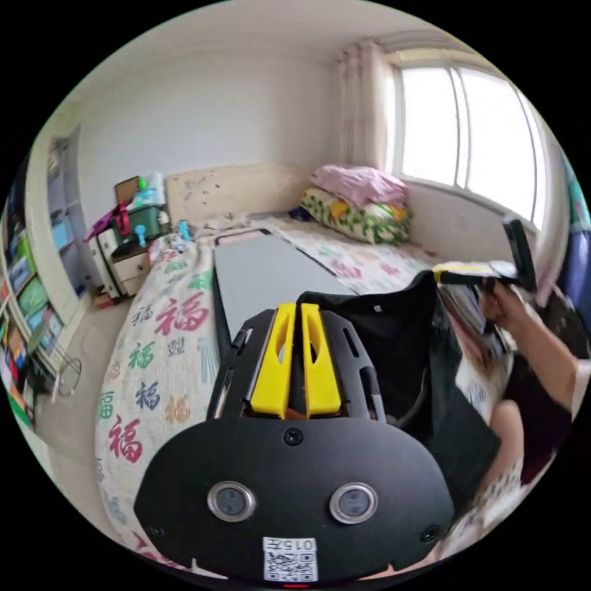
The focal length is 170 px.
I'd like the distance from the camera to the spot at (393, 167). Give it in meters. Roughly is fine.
About 1.47m.
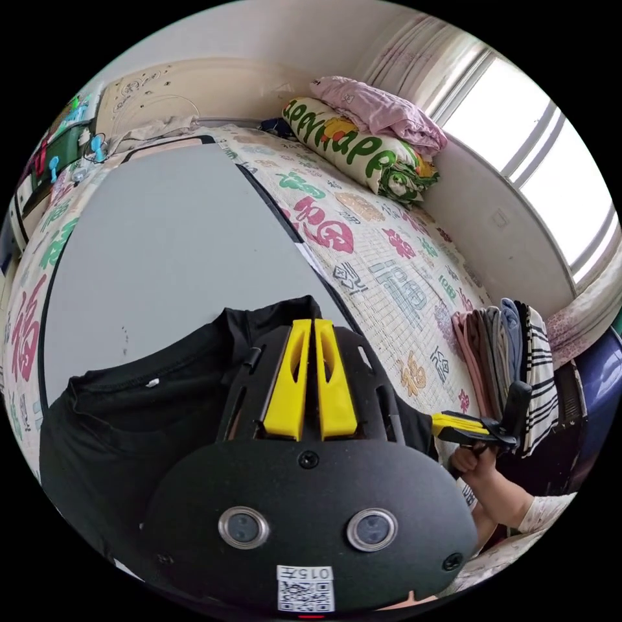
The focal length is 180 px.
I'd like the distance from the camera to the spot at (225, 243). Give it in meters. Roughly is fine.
About 0.28m.
